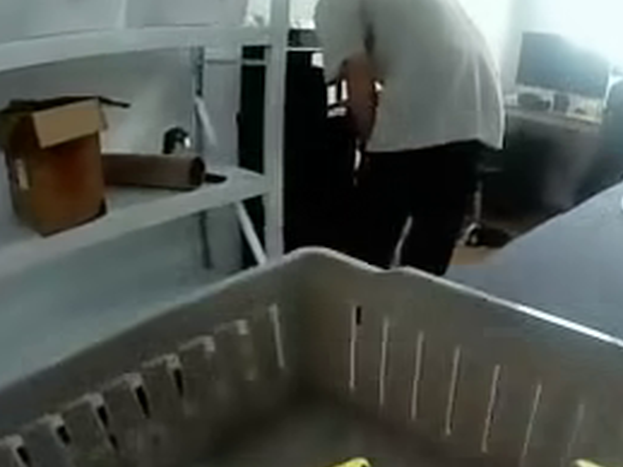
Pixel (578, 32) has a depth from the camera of 273 cm.
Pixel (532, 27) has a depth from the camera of 294 cm.
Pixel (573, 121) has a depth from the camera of 215 cm.
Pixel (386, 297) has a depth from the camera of 24 cm.
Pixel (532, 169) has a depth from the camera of 255 cm.
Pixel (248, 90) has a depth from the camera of 176 cm.
